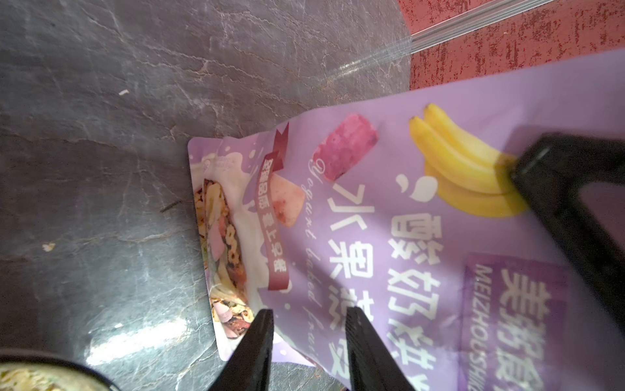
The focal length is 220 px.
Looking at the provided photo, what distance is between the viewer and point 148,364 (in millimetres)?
145

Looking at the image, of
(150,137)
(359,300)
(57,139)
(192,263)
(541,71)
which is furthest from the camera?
(192,263)

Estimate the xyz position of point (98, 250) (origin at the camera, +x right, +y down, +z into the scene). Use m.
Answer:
(-0.121, 0.030, 0.126)

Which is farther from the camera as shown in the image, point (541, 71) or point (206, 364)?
point (206, 364)

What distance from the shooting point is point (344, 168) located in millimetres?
93

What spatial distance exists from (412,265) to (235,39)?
0.21 metres

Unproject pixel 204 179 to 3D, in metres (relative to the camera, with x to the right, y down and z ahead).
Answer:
(-0.075, -0.010, 0.158)

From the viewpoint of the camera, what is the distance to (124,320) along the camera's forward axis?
0.14 m

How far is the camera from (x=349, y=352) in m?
0.09

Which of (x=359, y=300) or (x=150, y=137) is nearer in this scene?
(x=359, y=300)

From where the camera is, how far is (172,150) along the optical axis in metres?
0.15

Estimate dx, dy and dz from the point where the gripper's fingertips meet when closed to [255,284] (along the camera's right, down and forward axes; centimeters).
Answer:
(-3.1, -0.3, 2.9)

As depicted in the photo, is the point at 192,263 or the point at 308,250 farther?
the point at 192,263

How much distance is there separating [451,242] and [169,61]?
0.636 ft

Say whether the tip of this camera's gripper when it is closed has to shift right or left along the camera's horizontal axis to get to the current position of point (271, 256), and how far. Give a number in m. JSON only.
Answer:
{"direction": "left", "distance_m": 0.020}

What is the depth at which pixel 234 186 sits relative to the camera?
0.14 m

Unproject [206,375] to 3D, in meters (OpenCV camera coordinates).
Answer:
(-0.083, 0.136, 0.176)

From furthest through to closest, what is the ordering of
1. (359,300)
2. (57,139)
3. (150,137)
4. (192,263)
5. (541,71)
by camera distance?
1. (192,263)
2. (150,137)
3. (57,139)
4. (359,300)
5. (541,71)

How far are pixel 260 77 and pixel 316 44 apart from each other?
4.48 inches

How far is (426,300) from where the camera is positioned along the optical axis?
7.8 centimetres

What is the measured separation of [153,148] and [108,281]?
0.262ft

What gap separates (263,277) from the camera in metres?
0.12

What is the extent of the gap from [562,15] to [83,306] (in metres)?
0.85

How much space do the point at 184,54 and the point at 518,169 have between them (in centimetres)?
20.1

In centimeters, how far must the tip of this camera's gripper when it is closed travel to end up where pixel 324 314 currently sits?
0.9

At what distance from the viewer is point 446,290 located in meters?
0.07

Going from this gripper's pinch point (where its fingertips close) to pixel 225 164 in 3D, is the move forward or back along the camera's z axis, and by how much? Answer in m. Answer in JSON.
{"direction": "forward", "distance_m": 0.054}
